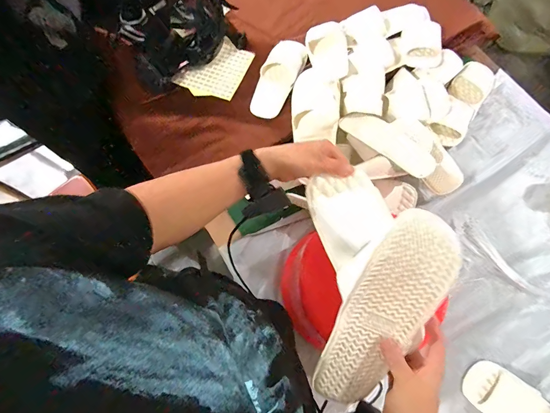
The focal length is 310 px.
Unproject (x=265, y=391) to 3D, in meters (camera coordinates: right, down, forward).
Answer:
(-0.009, 0.185, 0.311)

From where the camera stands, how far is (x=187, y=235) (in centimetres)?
44.9

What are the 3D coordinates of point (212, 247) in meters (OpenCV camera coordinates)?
(-0.159, 0.105, 0.787)

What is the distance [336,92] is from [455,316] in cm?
60.3

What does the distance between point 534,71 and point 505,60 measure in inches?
7.24

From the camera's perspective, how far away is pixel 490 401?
671mm

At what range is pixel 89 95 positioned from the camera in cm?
115.6

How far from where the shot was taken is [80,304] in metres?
0.215

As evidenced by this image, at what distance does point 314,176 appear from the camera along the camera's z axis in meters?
0.469

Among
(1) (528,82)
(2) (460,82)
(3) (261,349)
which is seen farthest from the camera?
(1) (528,82)

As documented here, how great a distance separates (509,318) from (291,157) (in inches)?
27.91

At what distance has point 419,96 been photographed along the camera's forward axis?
798 millimetres

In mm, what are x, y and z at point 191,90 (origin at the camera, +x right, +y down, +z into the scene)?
(-214, -299, 802)

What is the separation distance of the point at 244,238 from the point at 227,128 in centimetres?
27.9

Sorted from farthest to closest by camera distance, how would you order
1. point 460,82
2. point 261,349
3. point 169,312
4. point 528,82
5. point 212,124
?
point 528,82, point 460,82, point 212,124, point 261,349, point 169,312

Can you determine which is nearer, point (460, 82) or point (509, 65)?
point (460, 82)

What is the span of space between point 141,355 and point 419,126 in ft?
2.626

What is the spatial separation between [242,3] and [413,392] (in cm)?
96.0

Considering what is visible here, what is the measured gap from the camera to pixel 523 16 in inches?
66.95

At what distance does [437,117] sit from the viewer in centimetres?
79.5

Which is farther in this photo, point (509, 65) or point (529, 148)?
point (509, 65)

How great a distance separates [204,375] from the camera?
232 millimetres
